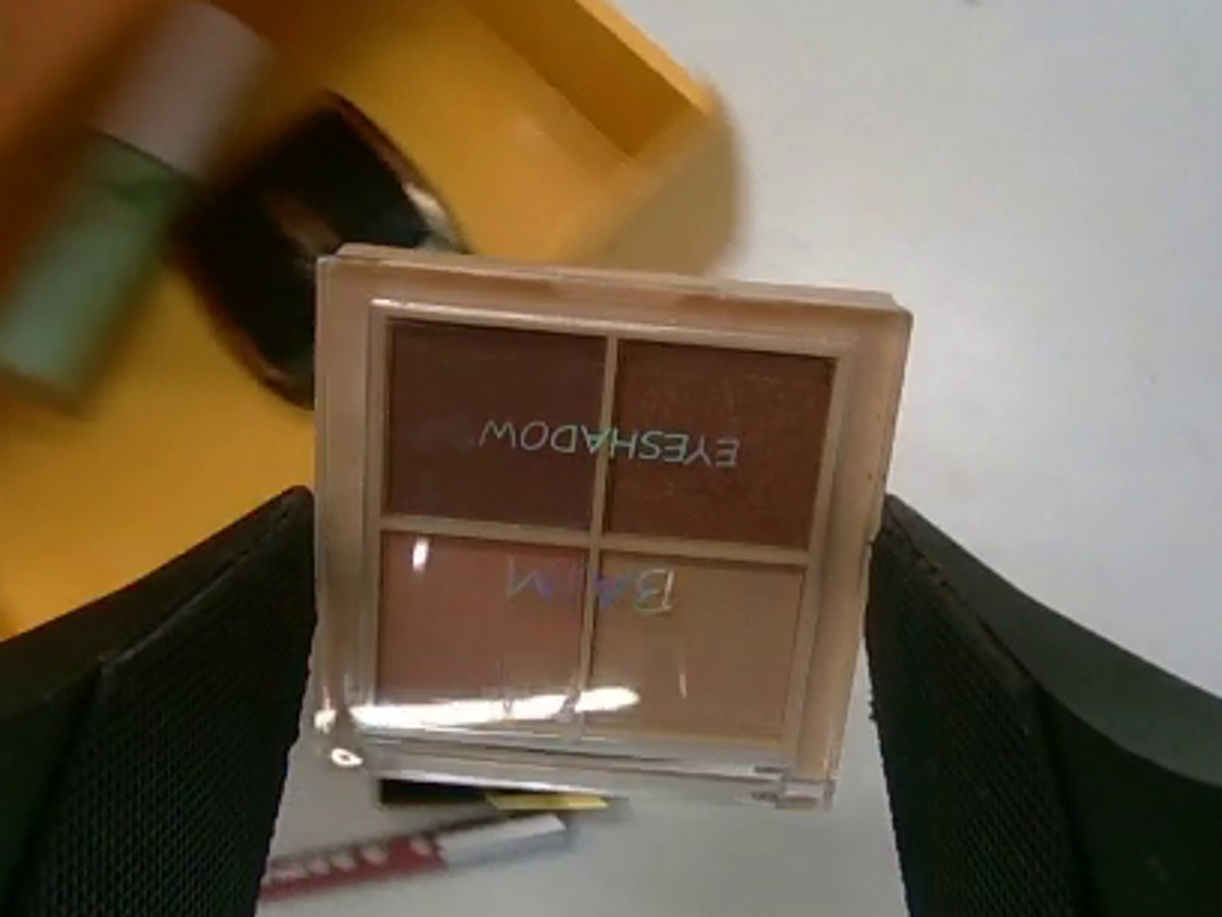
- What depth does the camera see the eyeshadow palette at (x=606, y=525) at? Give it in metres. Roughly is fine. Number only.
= 0.14
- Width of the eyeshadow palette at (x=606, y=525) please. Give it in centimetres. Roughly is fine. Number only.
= 7
